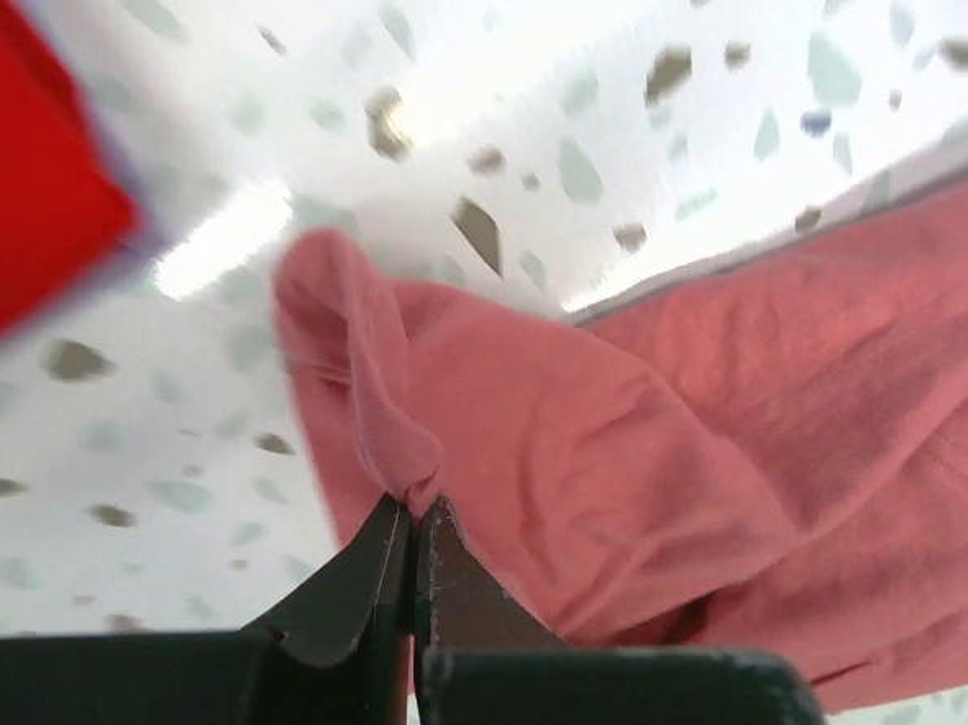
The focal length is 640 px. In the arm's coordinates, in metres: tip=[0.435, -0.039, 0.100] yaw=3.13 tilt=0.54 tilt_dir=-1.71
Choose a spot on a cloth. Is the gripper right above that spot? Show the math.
Cloth: pixel (729, 463)
Spot straight below the gripper: (411, 420)
Gap right in the image ≈ 0.115 m
Gap up in the image ≈ -0.025 m
Image right, in the arm's axes = (cos(yaw), sin(yaw)) = (cos(3.13), sin(3.13)) = (-1.000, 0.012)
Image up, in the arm's axes = (-sin(yaw), cos(yaw)) = (-0.012, -1.000)
Move = gap right × image right + gap up × image up = 0.115 × (-1.000, 0.012) + (-0.025) × (-0.012, -1.000) = (-0.115, 0.026) m
Target = tip + move = (0.435, -0.039) + (-0.115, 0.026) = (0.320, -0.013) m
Distance to move = √((-0.115)² + 0.026²) = 0.118 m
Lined up (within 0.02 m)? 0.118 ≥ 0.02, so no
